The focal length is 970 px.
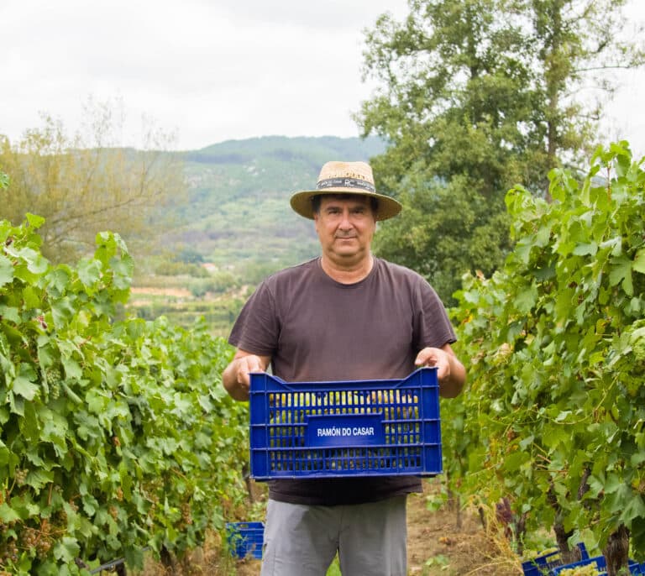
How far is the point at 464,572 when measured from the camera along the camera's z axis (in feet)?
23.9

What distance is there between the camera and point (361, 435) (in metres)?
3.07

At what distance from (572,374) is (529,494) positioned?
140 centimetres

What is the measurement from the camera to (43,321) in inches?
136

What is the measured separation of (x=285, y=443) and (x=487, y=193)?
28.9m

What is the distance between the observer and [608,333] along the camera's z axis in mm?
3424

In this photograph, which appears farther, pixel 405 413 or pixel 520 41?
pixel 520 41

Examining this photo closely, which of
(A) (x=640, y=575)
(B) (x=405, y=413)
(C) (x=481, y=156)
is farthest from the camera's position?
(C) (x=481, y=156)

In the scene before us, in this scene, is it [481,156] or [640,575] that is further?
[481,156]

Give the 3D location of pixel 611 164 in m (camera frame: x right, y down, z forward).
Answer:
(1.08, -0.46, 3.63)

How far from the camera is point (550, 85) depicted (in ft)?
106

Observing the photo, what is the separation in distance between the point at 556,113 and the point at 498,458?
2843 centimetres

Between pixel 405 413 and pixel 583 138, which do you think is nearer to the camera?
pixel 405 413

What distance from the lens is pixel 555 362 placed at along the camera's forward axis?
154 inches

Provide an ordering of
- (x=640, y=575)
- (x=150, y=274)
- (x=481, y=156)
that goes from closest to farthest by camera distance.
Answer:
(x=640, y=575)
(x=481, y=156)
(x=150, y=274)

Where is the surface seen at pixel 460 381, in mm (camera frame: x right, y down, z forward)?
(496, 336, 3480)

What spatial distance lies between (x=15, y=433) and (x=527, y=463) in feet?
7.62

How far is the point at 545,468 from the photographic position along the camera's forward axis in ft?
14.0

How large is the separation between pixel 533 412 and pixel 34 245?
2.44 metres

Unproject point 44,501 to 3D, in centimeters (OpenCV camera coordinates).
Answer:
(-109, 84, 381)

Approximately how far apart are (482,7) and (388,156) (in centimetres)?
592

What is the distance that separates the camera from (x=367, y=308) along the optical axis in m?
3.50

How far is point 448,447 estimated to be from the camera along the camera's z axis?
299 inches
